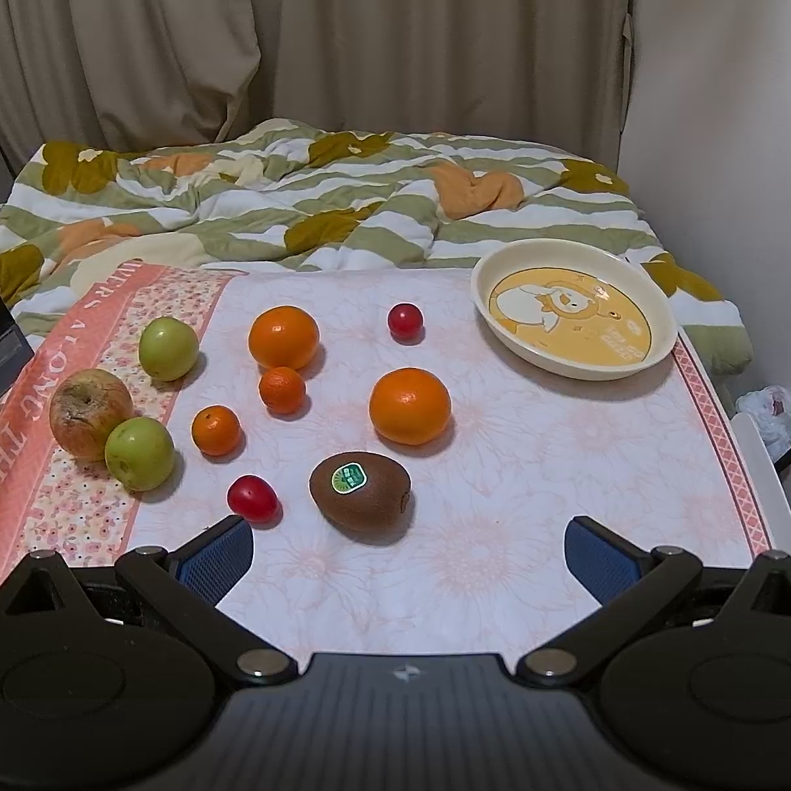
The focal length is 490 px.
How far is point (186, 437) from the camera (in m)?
0.361
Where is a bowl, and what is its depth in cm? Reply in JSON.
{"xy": [582, 313], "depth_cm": 45.6}
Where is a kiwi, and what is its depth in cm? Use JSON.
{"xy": [359, 491], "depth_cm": 28.9}
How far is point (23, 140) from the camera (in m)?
1.126
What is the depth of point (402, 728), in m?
0.045
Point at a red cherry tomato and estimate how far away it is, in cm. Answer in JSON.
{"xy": [250, 497], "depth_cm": 30.3}
